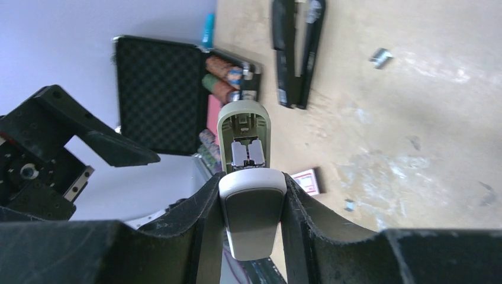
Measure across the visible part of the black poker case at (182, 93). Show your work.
True size ≈ 30.0 cm
Opposite edges: (175, 154), (189, 43)
Size in the image = sqrt((189 - 175)^2 + (154 - 43)^2) = 112 px
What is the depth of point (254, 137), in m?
0.145
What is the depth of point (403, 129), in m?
0.262
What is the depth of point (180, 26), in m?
0.668
